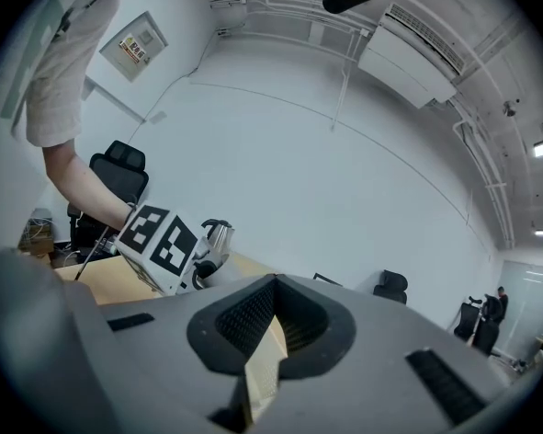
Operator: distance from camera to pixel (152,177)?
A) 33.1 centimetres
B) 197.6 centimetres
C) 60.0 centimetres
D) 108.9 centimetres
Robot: D) 108.9 centimetres
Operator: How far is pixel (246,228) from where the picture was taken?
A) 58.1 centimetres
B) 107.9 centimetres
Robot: B) 107.9 centimetres
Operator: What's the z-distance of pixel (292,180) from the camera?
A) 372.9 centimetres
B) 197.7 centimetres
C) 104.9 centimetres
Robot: C) 104.9 centimetres
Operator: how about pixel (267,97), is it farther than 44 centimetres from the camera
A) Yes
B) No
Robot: A) Yes
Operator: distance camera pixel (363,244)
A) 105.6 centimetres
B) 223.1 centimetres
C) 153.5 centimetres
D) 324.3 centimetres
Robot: A) 105.6 centimetres
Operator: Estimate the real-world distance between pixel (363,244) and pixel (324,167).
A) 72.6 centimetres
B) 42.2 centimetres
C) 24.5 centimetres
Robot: A) 72.6 centimetres
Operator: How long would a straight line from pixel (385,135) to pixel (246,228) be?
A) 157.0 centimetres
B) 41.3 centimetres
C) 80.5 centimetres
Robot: A) 157.0 centimetres
